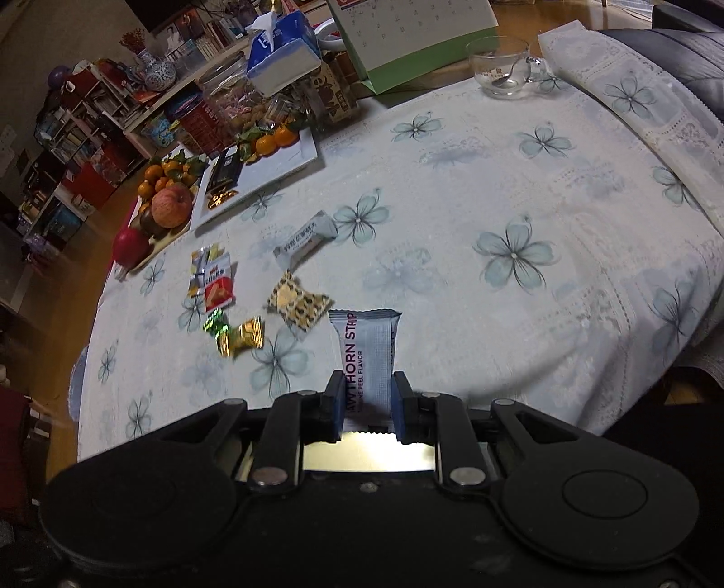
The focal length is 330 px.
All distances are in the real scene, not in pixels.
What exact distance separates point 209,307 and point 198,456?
0.38 m

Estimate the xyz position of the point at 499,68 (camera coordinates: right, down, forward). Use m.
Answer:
(0.183, -0.326, 0.377)

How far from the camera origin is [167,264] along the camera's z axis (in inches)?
20.11

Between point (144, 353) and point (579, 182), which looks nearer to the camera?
point (579, 182)

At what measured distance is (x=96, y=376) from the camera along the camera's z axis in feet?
1.49

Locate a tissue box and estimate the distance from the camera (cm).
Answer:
[282,50], 35.9 cm

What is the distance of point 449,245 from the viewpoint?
32.1 cm

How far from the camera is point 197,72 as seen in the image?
175.5 centimetres

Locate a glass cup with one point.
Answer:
(502, 67)

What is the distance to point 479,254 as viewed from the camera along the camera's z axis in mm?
303

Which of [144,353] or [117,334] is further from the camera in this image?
[117,334]

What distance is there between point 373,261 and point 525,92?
14.48 inches

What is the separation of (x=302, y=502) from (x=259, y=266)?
38.8 cm

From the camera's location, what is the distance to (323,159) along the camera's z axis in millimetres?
483

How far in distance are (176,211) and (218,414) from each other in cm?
55.8

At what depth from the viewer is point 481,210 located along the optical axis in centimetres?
32.8

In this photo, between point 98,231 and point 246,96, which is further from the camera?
point 98,231

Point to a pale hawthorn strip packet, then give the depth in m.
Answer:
(369,350), 0.136 m

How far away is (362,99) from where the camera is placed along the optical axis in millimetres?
555

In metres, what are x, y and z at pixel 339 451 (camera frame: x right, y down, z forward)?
(-0.025, 0.125, 0.253)
